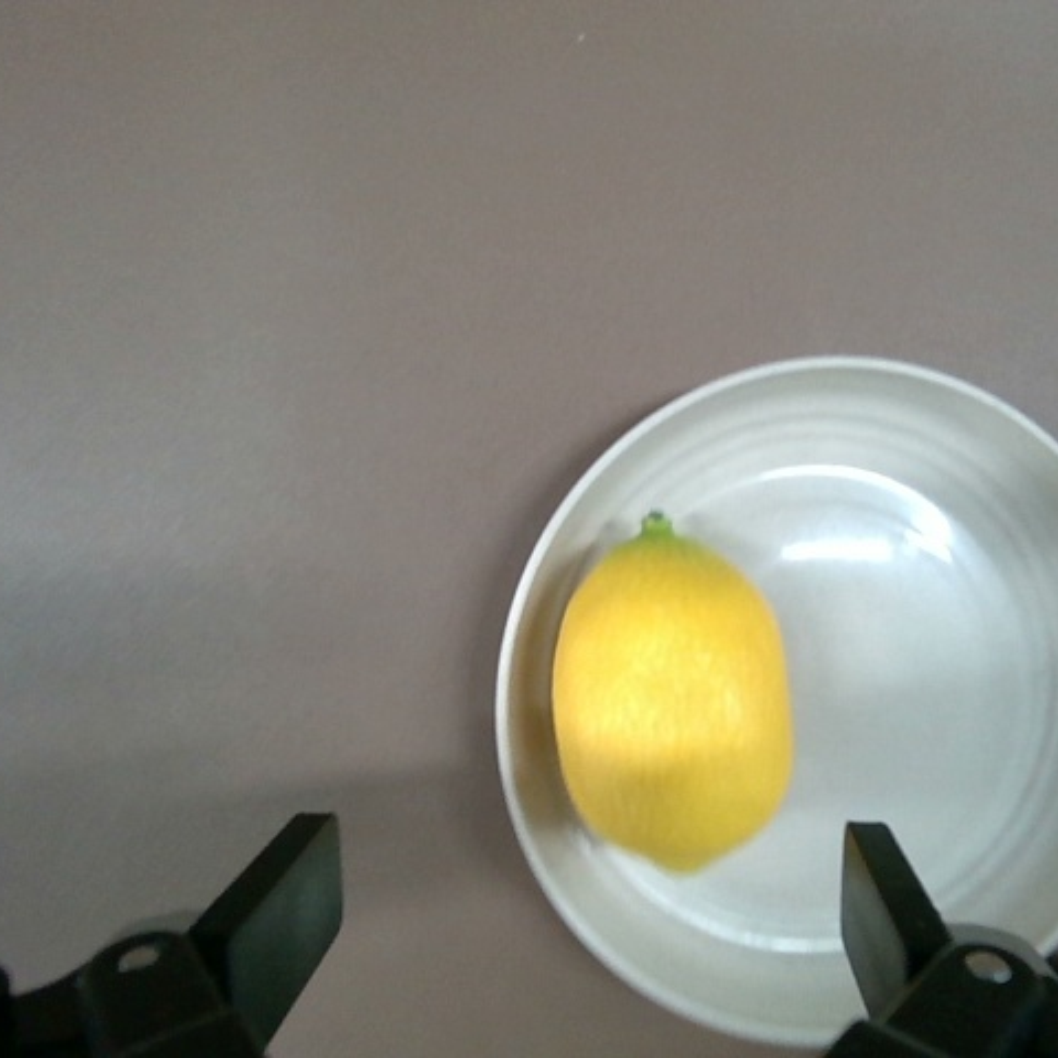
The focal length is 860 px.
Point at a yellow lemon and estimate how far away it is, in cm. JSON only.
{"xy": [673, 697], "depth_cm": 20.0}
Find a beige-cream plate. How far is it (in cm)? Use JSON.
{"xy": [992, 664], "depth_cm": 26.5}
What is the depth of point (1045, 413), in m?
0.275
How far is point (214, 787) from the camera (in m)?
0.247
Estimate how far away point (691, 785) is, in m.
0.201
